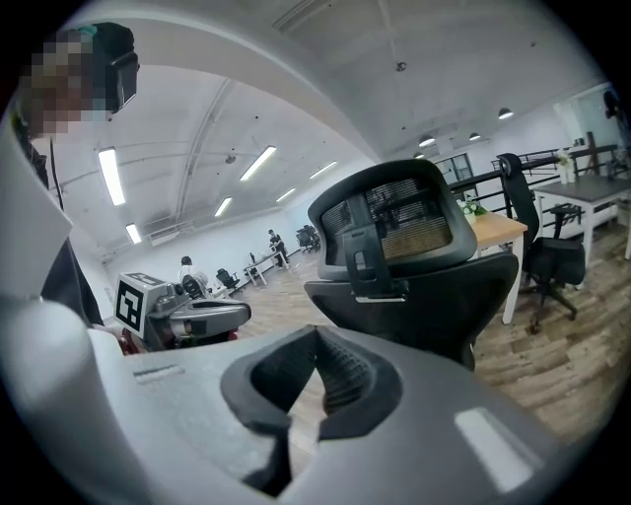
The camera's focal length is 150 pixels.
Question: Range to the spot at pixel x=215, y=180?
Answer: 3.87 m

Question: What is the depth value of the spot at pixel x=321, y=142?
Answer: 4.64 m

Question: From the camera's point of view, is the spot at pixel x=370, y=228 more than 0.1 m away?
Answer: yes

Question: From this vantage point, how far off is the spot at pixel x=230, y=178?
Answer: 4.21 m

